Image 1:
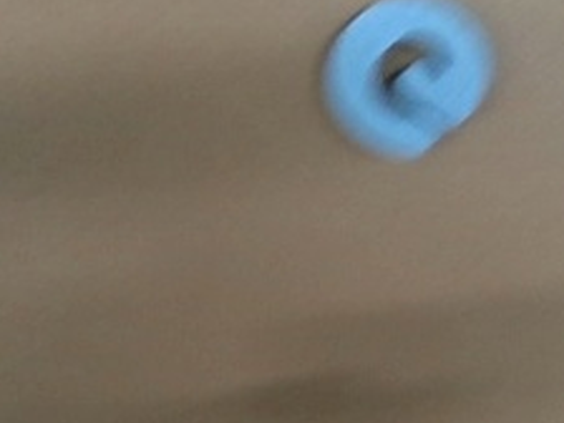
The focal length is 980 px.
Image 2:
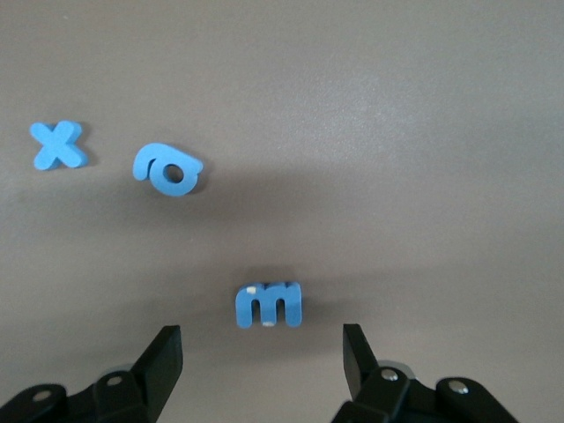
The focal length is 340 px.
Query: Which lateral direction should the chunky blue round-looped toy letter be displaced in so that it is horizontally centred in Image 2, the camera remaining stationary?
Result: Right
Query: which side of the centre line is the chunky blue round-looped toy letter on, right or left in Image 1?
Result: Right
